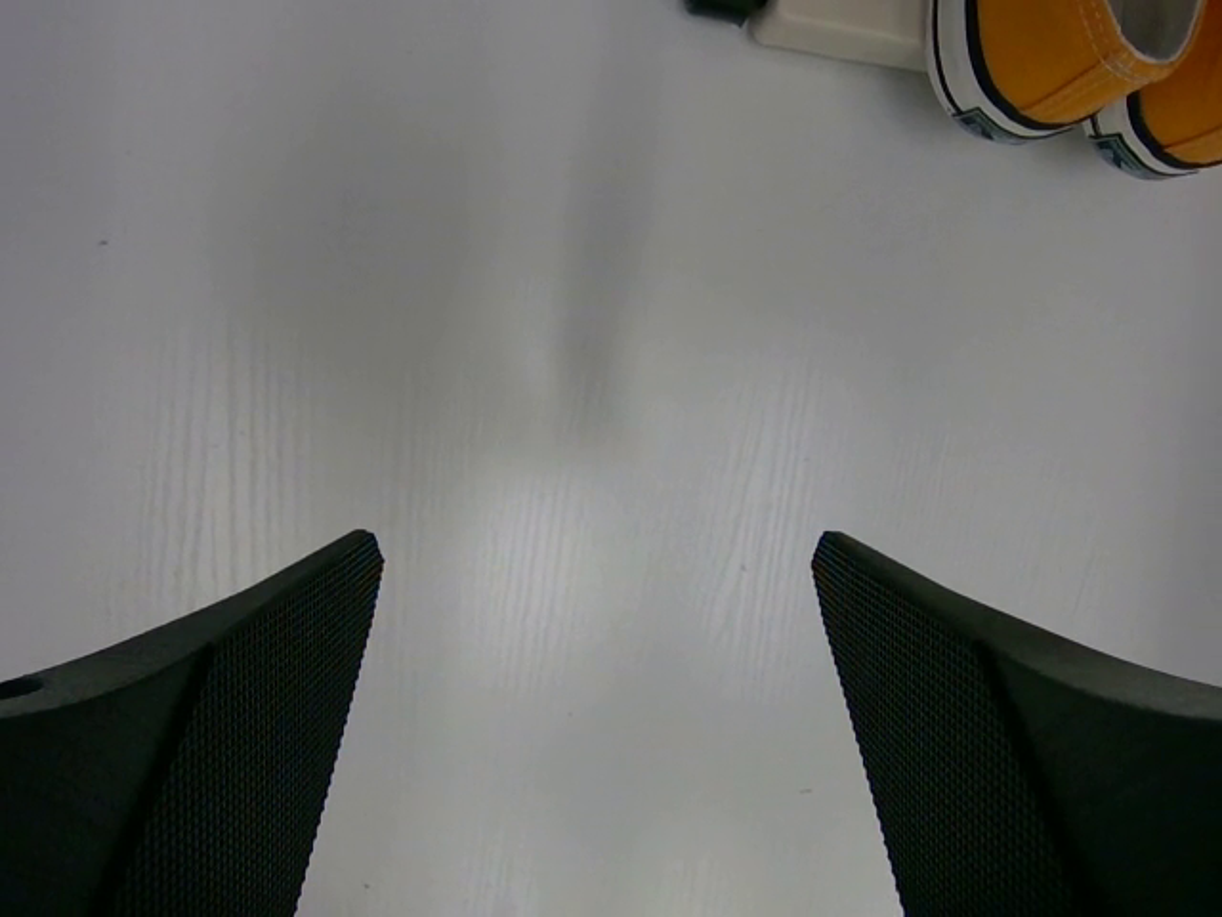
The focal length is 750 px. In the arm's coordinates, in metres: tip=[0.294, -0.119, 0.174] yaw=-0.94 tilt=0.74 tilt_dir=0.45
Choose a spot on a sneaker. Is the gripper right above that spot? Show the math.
Sneaker: at (1020, 67)
Going straight down, the gripper lands at: (537, 448)
Error right in the image ~ 0.153 m
Error up in the image ~ 0.131 m
Image right, in the arm's axes = (cos(yaw), sin(yaw)) = (cos(-0.94), sin(-0.94)) = (0.590, -0.808)
Image up, in the arm's axes = (-sin(yaw), cos(yaw)) = (0.808, 0.590)
Move = error right * image right + error up * image up = 0.153 * (0.590, -0.808) + 0.131 * (0.808, 0.590) = (0.196, -0.046) m
Goal = tip + move = (0.294, -0.119) + (0.196, -0.046) = (0.490, -0.165) m
Distance to move = sqrt(0.196**2 + (-0.046)**2) = 0.201 m
Lined up (within 0.02 m)? 0.201 >= 0.02, so no
